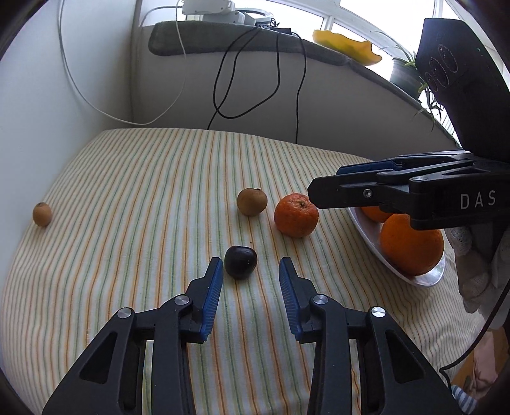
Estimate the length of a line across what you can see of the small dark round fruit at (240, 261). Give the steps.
Actual span ≈ 2.4 cm
Edges: (238, 279), (242, 246)
Apparent span = √((242 - 238)² + (279 - 246)²) = 33 px
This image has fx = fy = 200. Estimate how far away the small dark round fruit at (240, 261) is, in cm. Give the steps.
Depth = focal length × actual span / apparent span = 200 × 2.4 / 33 = 14.5 cm
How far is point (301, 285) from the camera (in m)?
0.09
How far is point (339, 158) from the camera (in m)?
0.31
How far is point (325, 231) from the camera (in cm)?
18.9
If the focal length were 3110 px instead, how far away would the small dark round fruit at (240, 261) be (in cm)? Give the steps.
Depth = focal length × actual span / apparent span = 3110 × 2.4 / 33 = 226.2 cm
